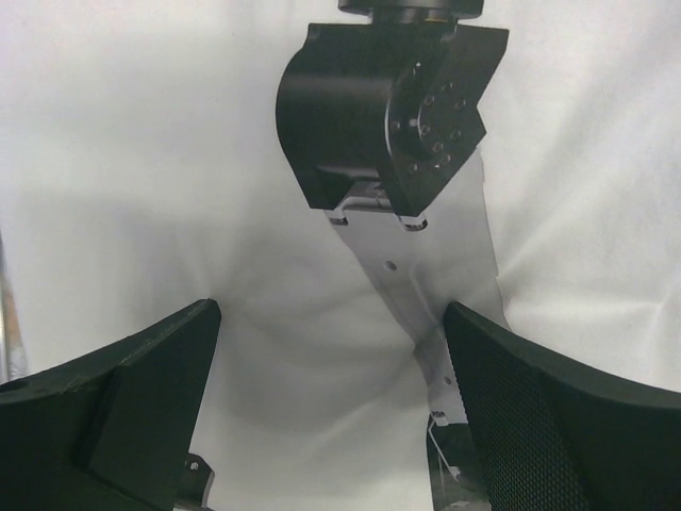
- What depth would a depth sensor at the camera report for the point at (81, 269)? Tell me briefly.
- It's 6.2 inches away.
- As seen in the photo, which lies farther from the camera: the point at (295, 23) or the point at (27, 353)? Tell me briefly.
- The point at (27, 353) is more distant.
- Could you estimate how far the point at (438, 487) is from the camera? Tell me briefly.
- Its depth is about 6.3 inches.
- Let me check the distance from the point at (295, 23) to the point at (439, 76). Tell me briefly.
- roughly 1.9 inches
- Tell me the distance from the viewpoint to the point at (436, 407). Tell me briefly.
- 6.0 inches or so.
